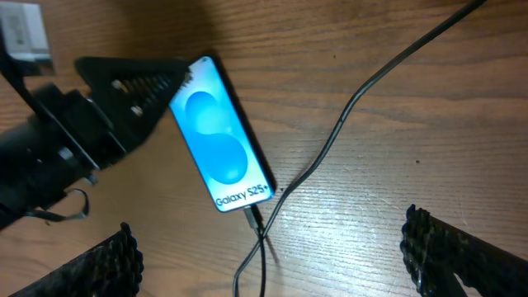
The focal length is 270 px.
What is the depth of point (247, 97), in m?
0.265
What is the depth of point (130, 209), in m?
0.366
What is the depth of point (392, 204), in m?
0.235
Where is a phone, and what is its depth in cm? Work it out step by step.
Pixel: (217, 132)
Edges: (189, 148), (248, 122)
Span in pixels = √((248 − 189)² + (148 − 122)²) = 64 px
True span ≈ 7.0 cm
Depth = focal length × true span ÷ span in pixels = 270 × 7.0 ÷ 64 = 29.5 cm
